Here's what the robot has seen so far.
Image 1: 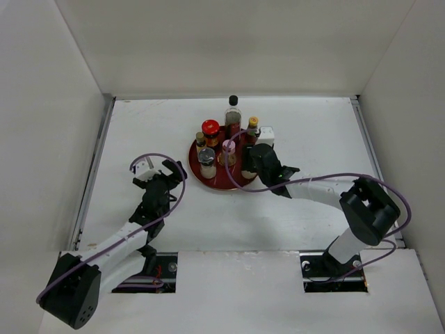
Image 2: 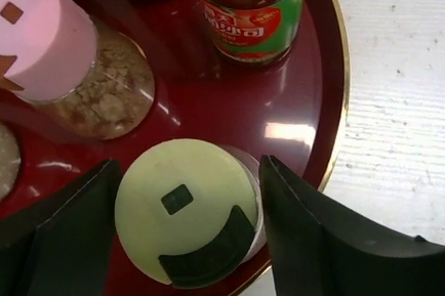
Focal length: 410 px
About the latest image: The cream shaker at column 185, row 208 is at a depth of 126mm.
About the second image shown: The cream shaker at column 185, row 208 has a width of 47mm.
